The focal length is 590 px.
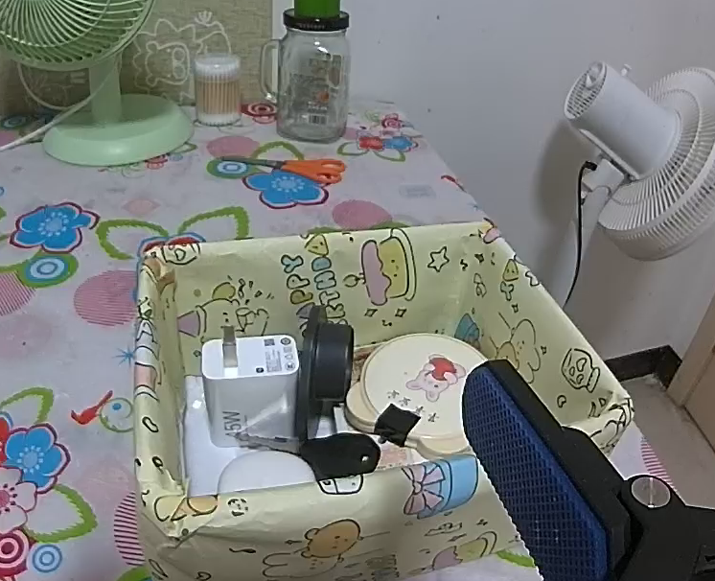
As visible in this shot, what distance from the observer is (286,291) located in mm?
313

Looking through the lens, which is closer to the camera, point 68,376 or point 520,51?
point 68,376

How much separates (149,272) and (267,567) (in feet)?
0.482

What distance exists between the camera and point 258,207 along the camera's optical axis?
20.31 inches

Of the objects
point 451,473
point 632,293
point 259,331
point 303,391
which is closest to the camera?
point 451,473

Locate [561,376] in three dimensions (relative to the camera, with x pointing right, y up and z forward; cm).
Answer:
(9.7, -4.2, 26.7)

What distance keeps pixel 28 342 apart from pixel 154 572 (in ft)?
0.704

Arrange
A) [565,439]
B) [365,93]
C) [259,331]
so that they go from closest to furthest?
1. [565,439]
2. [259,331]
3. [365,93]

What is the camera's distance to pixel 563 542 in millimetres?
82

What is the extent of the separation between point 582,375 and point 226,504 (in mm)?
164

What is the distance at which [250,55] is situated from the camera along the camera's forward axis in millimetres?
696

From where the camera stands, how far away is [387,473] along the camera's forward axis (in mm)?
194

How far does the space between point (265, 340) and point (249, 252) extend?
0.046 m

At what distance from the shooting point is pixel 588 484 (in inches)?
3.23

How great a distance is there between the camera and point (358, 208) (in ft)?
1.748

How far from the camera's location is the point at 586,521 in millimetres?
77

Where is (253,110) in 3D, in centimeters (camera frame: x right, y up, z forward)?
(-12.7, 22.5, 70.7)

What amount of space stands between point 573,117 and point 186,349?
2.049 feet

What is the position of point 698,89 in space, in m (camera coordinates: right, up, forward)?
(0.494, 0.246, 0.694)

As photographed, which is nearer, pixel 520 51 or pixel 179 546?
pixel 179 546

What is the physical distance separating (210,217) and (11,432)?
0.265 meters

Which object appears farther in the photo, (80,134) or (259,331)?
(80,134)

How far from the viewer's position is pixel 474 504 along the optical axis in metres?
0.208
